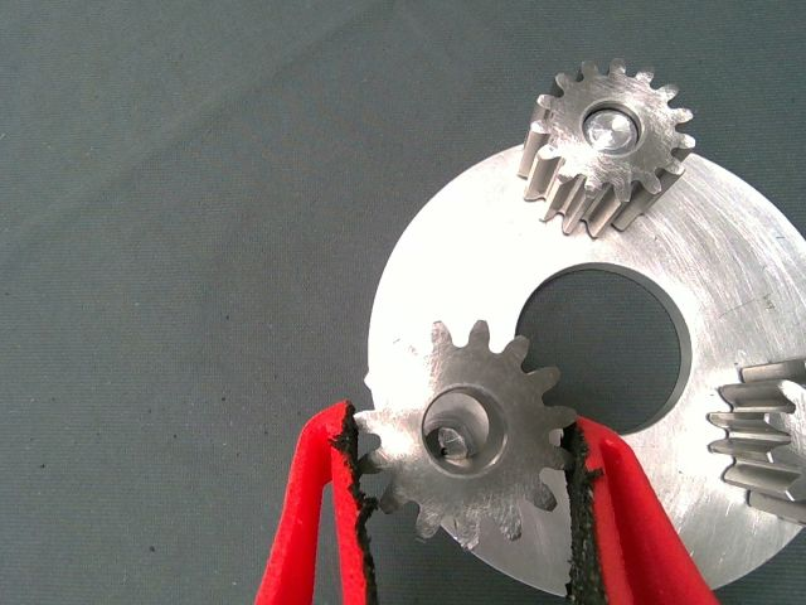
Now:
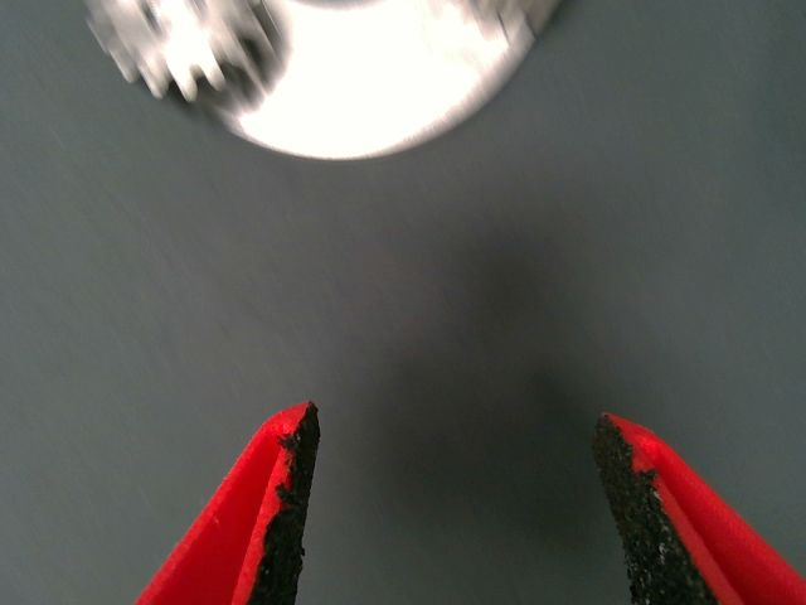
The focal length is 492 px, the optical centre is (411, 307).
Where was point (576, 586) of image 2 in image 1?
out of view
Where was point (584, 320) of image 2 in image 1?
out of view
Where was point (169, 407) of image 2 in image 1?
out of view
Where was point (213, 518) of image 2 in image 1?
on the gripper
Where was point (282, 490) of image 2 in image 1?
on the gripper
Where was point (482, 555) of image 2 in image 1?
out of view
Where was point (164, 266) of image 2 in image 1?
out of view
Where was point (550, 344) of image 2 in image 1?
out of view
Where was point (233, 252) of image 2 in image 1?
out of view
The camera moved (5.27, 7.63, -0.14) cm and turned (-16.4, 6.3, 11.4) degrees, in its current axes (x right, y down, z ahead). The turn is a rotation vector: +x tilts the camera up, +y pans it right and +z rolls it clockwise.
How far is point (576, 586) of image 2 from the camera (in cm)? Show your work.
Match in image 1: out of view, so can't triangulate
Depth ≈ 17.0 cm
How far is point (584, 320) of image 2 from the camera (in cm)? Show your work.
Match in image 1: out of view, so can't triangulate
Depth ≈ 16.4 cm
